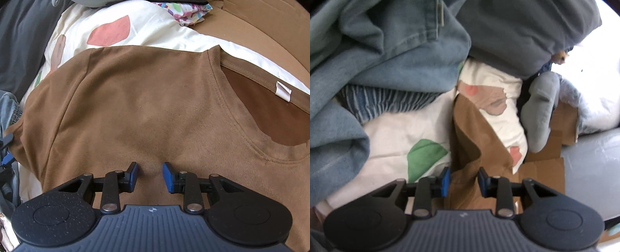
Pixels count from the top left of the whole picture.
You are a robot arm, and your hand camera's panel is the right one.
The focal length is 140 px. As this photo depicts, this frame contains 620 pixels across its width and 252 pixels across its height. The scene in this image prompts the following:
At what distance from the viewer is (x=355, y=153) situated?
100 millimetres

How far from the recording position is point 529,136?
0.41m

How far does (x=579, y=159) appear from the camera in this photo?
487mm

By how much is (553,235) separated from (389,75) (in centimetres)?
15.2

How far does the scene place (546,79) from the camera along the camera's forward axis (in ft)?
1.16

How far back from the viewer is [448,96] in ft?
0.76

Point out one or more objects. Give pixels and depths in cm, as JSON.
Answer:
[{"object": "brown T-shirt", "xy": [475, 132], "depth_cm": 21.5}]

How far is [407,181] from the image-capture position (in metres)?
0.15

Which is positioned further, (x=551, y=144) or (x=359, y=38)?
(x=551, y=144)

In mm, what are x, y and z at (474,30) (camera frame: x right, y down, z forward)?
(23, -202, 223)

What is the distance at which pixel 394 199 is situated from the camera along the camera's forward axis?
2.57 inches

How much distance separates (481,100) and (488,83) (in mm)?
48

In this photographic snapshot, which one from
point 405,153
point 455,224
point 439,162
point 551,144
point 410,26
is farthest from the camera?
point 551,144

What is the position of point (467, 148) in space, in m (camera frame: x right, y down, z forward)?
(0.006, 0.018, 0.182)

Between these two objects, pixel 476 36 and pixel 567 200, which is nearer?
pixel 567 200

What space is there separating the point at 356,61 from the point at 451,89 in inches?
4.49

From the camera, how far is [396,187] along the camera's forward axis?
3.17 inches

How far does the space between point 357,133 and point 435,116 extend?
12.3cm
